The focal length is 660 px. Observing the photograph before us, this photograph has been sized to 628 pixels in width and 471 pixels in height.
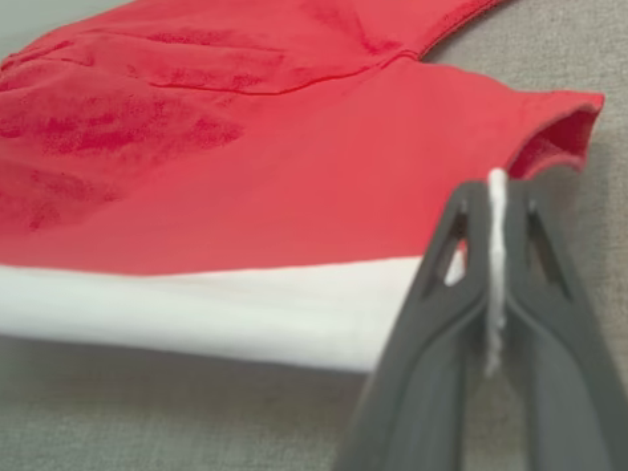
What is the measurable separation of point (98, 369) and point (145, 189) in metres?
0.07

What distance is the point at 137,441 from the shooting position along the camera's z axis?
24.6 centimetres

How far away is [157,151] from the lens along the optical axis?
1.015ft

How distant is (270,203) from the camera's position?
240mm

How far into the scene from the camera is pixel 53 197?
0.968ft

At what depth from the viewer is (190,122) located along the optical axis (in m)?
0.31

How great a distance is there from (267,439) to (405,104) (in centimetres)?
12.2

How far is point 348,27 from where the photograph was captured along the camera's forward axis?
12.68 inches

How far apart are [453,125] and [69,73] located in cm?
18.6

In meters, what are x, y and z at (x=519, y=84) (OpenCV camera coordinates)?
(0.079, -0.060, 0.246)

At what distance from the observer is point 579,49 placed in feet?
0.79

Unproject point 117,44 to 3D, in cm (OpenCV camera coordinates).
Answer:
(-9.3, -9.4, 34.5)

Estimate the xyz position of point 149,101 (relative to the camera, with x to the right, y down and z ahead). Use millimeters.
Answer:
(-70, -61, 315)

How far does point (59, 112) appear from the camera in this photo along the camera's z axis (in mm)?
315

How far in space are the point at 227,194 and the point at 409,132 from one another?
0.07 m

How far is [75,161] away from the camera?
31.3 centimetres
